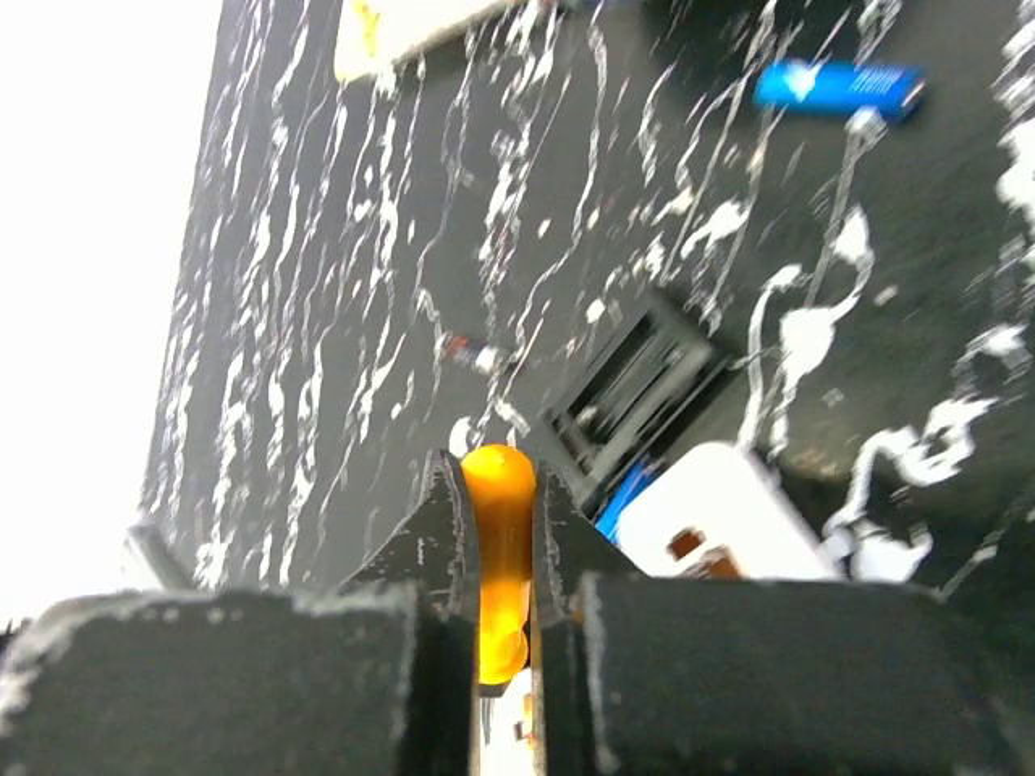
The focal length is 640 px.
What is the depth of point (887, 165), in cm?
16.6
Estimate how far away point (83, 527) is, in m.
0.677
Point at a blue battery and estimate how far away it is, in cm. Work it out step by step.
Location: (828, 88)
Opposite edges: (759, 81), (921, 96)
Apparent size = √((921 − 759)² + (96 − 81)²) = 163 px
Physical size ≈ 4.3 cm
Depth = focal length × physical size / apparent size = 640 × 4.3 / 163 = 16.9 cm
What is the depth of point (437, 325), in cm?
30.8
